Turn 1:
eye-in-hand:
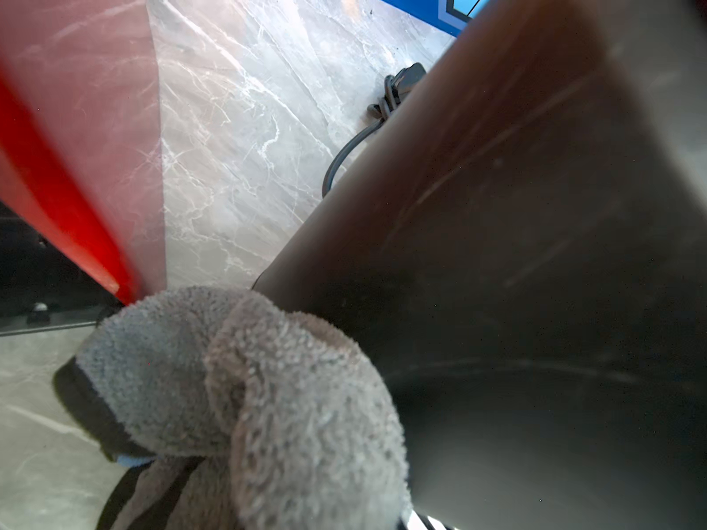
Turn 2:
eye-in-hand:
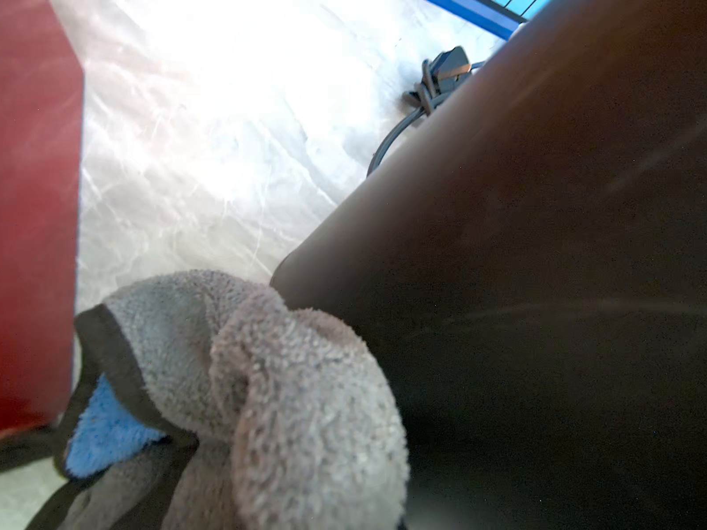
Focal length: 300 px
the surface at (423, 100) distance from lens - 28.6 cm
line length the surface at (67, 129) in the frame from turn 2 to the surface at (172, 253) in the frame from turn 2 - 8.5 cm
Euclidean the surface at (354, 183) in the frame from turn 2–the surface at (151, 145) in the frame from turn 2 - 14.0 cm
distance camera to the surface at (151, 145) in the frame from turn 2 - 17.1 cm
